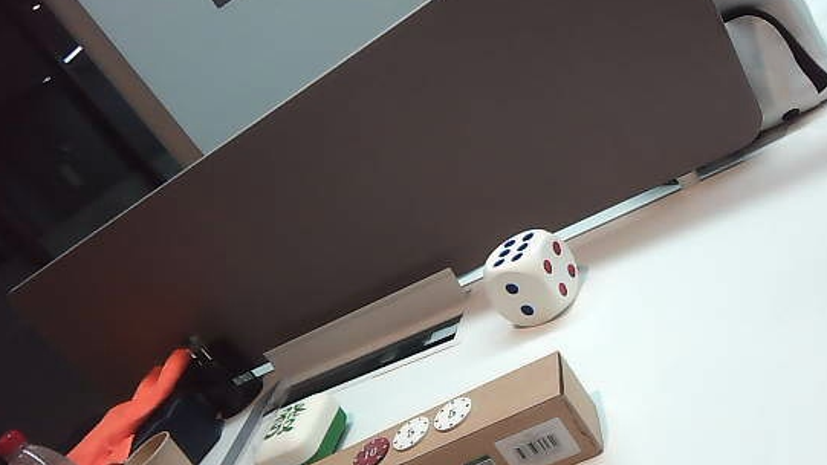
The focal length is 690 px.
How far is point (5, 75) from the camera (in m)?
3.084
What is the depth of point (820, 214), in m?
0.646
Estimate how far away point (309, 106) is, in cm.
87.0
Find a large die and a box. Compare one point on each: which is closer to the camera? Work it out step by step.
Large die: at (532, 269), depth ≈ 74.3 cm
Box: at (526, 425), depth ≈ 55.6 cm
Comparison: 55.6 < 74.3
Answer: box
